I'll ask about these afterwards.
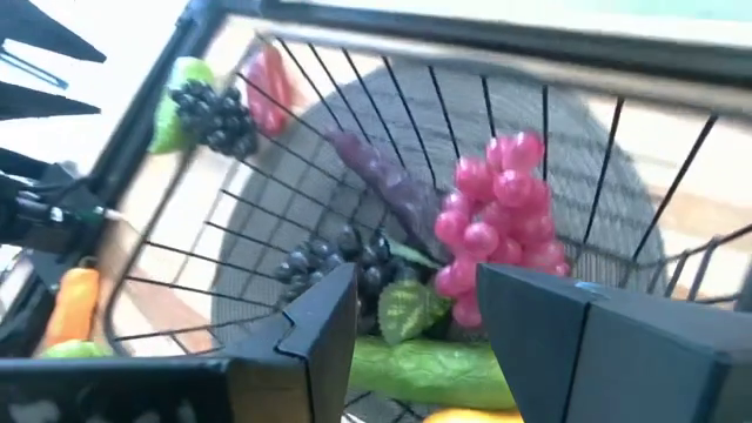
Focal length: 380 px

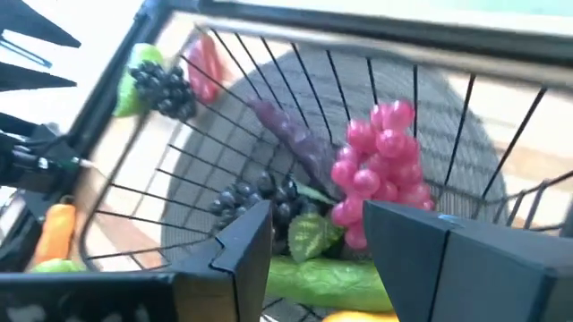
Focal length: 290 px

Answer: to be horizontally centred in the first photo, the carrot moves right.
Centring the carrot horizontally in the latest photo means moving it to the right.
